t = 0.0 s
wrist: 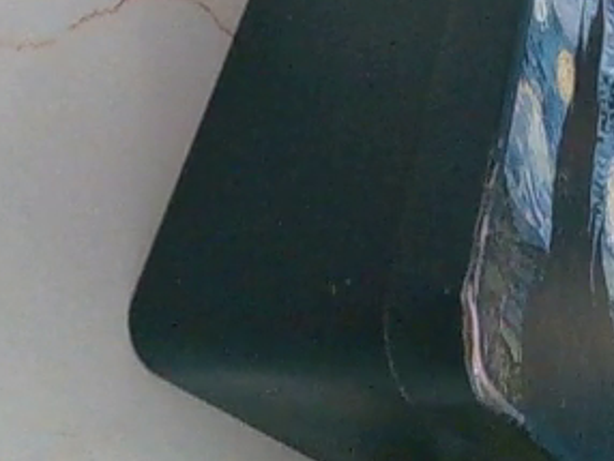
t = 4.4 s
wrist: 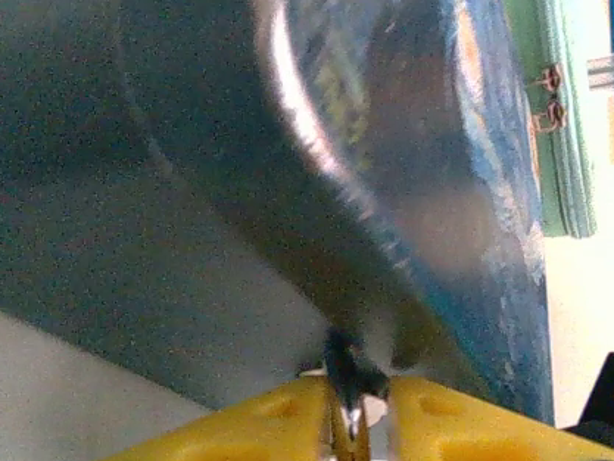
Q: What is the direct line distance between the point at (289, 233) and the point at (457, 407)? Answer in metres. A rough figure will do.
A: 0.04 meters
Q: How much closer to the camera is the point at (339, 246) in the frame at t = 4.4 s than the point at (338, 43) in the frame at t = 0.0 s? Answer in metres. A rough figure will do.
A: 0.11 meters
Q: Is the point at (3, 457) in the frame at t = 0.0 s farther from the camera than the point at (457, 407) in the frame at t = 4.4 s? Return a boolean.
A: true
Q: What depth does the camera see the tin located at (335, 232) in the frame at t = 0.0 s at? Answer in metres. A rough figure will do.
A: 0.15 meters
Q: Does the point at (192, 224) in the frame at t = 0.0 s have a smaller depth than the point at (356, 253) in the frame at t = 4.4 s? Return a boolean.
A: false
